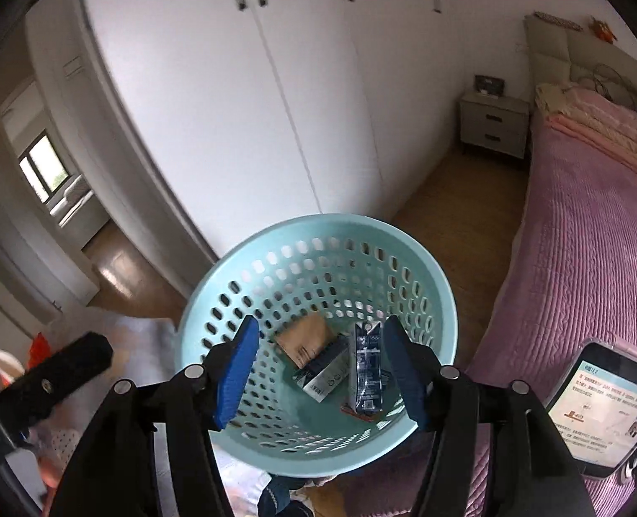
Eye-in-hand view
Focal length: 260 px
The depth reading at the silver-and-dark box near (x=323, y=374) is 34.7 cm.
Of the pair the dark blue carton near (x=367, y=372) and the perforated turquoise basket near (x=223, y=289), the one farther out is the dark blue carton.
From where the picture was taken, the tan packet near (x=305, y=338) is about 36.3 cm away.
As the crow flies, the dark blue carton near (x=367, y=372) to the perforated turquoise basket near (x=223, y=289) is 21.7 cm.
